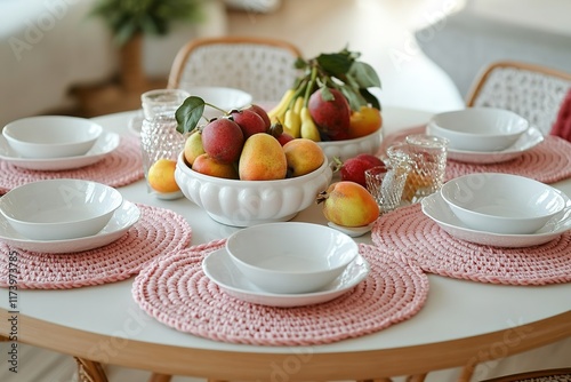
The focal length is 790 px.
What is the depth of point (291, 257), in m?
1.09
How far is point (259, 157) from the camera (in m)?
1.19
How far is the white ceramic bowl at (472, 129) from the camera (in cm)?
168.0
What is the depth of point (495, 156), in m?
1.54
